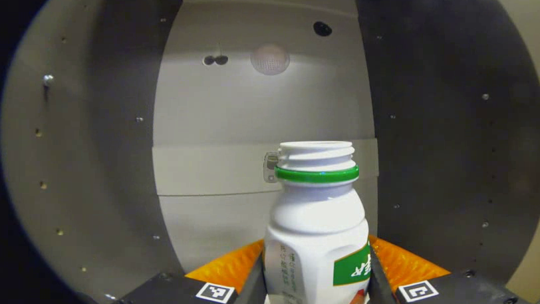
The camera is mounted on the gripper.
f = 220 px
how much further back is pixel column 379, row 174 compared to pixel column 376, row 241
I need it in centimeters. Roughly 21.8 centimeters.
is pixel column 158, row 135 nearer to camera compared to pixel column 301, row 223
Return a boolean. False
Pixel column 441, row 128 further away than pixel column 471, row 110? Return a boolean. True
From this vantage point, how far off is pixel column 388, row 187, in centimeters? Roughly 30.7 centimeters.
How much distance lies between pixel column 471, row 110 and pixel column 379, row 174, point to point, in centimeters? Roughly 21.1 centimeters.
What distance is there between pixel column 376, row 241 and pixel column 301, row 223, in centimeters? Roughly 6.8 centimeters.
